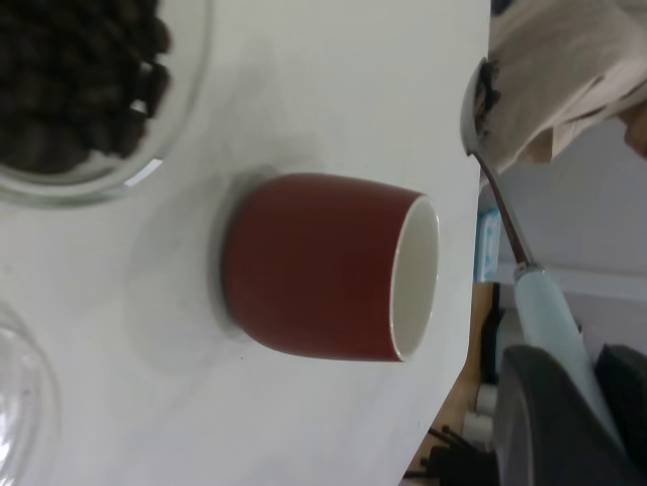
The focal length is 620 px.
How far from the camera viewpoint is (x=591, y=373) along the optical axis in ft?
0.401

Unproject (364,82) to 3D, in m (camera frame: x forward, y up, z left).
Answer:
(0.437, 0.118, -0.024)

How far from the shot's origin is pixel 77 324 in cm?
22.2

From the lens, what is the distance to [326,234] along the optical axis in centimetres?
27.3

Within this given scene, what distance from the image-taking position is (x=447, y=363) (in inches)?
31.01

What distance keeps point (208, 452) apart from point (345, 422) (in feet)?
0.608

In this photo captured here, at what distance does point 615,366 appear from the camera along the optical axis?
0.115 metres

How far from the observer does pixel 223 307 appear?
304mm

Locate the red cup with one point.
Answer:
[324, 264]

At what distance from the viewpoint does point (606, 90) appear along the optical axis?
93.4 centimetres

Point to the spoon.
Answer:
(505,218)

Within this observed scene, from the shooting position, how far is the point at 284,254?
0.277m

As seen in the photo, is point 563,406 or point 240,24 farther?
point 240,24

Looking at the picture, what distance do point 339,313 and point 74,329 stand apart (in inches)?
4.18

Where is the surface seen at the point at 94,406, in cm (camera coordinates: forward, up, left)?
(23.5, -5.9, 8.9)

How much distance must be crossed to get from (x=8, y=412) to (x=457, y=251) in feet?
2.052

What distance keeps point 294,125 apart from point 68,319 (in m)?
0.179

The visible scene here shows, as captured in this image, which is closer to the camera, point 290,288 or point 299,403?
point 290,288

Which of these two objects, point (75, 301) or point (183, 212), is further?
point (183, 212)
